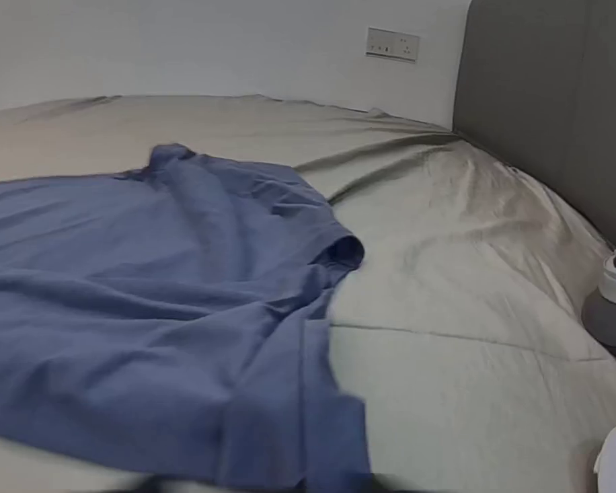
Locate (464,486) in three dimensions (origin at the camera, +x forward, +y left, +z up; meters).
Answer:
(0.148, -0.078, -0.109)

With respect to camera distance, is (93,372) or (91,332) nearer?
(93,372)

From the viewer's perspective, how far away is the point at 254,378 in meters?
0.198

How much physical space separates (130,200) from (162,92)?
1.082 m

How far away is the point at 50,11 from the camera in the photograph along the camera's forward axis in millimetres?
1115

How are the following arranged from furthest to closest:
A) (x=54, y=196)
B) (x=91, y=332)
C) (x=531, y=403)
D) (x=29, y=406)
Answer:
(x=54, y=196) > (x=91, y=332) > (x=531, y=403) > (x=29, y=406)

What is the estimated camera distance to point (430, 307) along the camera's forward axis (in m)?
0.270

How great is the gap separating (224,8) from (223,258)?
1.210 metres

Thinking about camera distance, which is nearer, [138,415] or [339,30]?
[138,415]

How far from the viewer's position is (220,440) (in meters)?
0.168

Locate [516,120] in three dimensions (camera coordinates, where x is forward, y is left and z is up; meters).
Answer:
(0.804, -0.492, 0.313)

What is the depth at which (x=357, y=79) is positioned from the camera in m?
1.272

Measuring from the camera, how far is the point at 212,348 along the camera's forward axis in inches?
8.86

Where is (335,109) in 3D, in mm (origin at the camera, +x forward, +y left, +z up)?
(1198, -93, 442)

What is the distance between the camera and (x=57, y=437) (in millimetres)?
158

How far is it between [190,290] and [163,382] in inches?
3.59

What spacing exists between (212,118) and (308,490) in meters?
0.866

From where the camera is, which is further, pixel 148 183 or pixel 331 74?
pixel 331 74

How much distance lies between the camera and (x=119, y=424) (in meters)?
0.168

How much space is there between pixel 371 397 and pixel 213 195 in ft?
0.984

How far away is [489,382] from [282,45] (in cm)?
129.7

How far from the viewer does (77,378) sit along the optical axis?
0.183 m

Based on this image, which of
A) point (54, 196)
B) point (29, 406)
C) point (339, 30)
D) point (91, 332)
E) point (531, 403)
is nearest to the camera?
point (29, 406)
